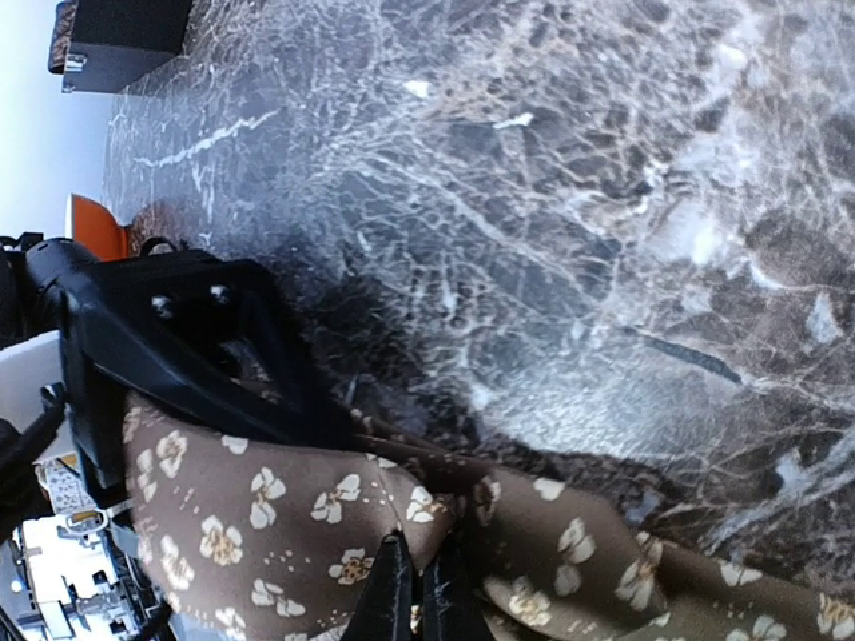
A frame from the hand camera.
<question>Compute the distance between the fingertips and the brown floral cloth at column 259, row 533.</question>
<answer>Estimated at 3.5 centimetres.</answer>
